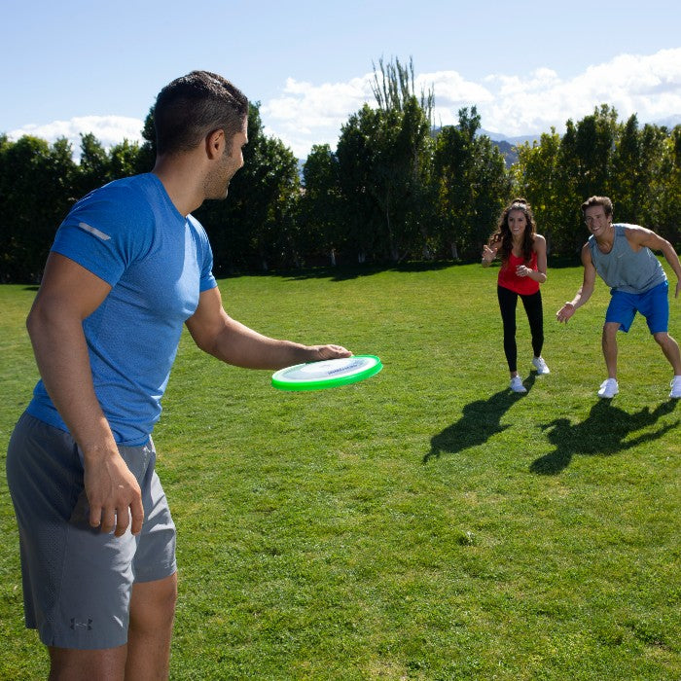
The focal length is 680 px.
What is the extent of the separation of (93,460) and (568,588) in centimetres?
280

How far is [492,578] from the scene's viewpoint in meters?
3.71

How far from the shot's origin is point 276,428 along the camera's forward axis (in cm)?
661

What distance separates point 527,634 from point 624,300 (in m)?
4.70

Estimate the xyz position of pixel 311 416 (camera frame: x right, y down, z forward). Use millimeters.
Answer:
(-290, 771, 6910)

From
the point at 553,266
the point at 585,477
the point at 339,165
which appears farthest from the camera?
the point at 339,165

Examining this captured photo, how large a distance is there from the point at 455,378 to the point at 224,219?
19.6 m

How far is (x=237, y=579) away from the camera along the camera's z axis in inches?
151

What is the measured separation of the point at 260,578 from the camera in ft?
12.6

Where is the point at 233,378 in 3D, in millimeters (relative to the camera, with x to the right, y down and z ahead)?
(-1372, 495, 8820)

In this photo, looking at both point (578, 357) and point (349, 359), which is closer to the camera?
point (349, 359)

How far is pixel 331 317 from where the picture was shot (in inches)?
534

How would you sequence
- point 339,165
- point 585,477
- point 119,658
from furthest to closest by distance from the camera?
point 339,165, point 585,477, point 119,658

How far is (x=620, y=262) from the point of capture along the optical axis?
691 cm

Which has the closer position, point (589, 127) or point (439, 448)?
point (439, 448)

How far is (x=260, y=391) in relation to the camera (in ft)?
26.5

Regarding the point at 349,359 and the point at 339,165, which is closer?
the point at 349,359

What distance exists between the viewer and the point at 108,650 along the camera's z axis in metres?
1.86

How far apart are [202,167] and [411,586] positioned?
2.52 m

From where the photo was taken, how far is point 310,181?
2581cm

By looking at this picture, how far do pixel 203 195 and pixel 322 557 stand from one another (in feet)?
8.29

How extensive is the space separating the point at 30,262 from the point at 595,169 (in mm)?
21820

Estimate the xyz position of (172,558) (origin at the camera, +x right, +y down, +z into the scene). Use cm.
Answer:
(-59, 76, 240)
